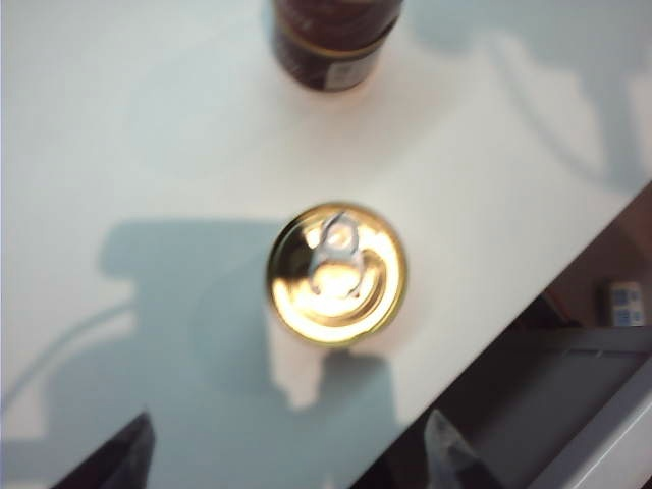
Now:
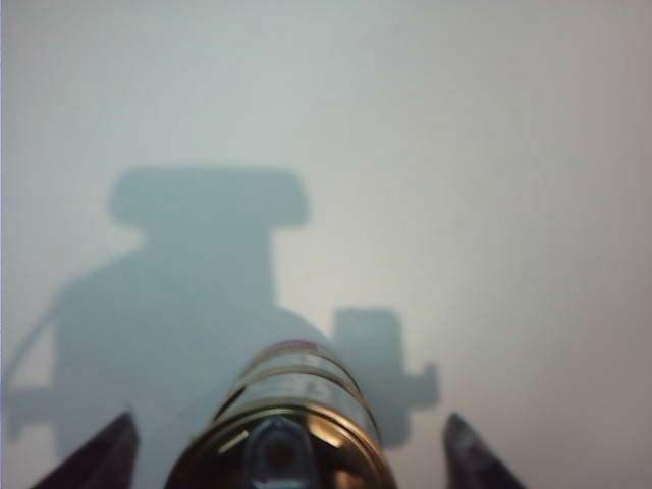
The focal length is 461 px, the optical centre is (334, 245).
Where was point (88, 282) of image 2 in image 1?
out of view
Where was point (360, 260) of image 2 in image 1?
out of view
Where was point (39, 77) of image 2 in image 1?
out of view
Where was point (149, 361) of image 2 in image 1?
out of view
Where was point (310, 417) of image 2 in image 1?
moved
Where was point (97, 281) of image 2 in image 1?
out of view
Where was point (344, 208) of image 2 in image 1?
out of view
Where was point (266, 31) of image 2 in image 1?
out of view
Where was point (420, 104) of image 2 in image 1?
out of view
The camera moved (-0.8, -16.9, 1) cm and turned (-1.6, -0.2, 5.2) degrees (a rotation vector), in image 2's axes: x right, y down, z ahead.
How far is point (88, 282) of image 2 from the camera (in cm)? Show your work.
In image 1: out of view, so can't triangulate
Estimated depth ≈ 20.3 cm
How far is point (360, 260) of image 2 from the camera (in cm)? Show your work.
In image 1: out of view, so can't triangulate
Estimated depth ≈ 21.6 cm
